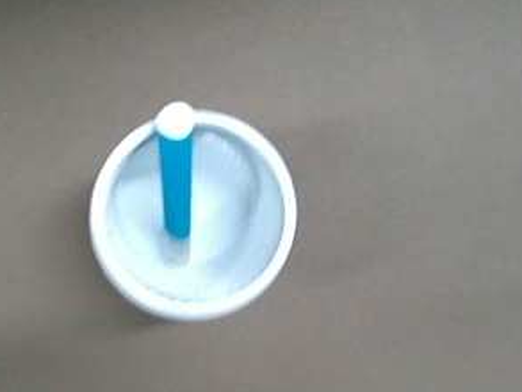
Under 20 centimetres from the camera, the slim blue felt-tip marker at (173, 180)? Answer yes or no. no
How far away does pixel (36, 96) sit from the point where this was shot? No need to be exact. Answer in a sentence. Seen from the camera, pixel (36, 96) lies at a depth of 38 centimetres.
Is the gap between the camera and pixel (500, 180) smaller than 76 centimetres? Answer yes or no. yes
